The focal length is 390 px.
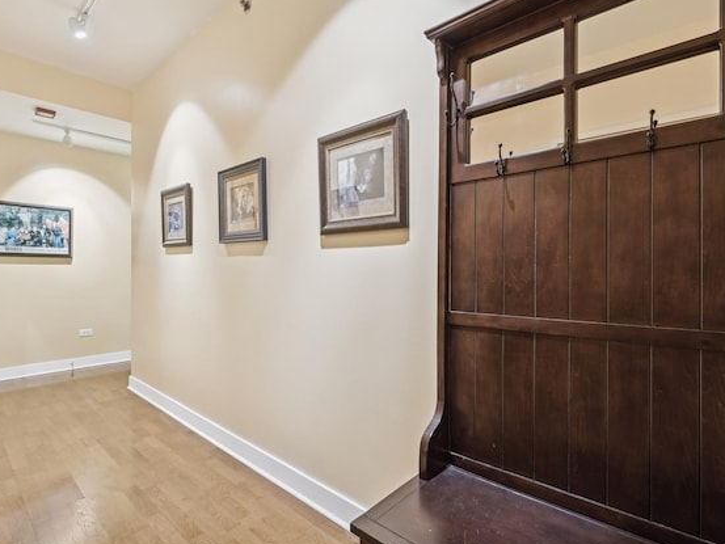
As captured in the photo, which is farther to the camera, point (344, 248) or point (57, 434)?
point (57, 434)

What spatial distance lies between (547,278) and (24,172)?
19.0 feet

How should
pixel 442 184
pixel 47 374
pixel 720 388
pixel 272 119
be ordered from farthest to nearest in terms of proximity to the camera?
pixel 47 374 → pixel 272 119 → pixel 442 184 → pixel 720 388

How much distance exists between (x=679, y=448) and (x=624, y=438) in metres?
0.12

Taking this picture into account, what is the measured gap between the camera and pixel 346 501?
1891 millimetres

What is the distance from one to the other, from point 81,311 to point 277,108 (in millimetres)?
4375

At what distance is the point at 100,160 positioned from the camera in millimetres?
5193

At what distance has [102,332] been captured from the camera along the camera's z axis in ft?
17.2

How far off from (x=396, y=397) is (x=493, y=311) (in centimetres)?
66

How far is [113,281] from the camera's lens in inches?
209

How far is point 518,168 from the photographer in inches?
46.2

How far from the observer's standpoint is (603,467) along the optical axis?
3.33 ft

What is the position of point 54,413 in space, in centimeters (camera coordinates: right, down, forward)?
(-267, 123, 348)

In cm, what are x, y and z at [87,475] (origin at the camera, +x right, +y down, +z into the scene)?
(-167, 124, 243)

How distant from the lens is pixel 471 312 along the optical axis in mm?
1281

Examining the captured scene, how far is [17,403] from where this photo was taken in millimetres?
3754

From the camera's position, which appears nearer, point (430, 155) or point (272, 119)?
point (430, 155)

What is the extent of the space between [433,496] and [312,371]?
3.48 feet

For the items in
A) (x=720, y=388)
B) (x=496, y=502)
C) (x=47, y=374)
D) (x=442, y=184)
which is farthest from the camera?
(x=47, y=374)

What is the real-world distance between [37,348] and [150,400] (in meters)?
2.13

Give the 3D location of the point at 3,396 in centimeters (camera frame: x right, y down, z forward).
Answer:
(-351, 122, 395)

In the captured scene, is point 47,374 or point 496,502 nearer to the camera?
point 496,502

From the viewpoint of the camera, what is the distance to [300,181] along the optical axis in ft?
7.03
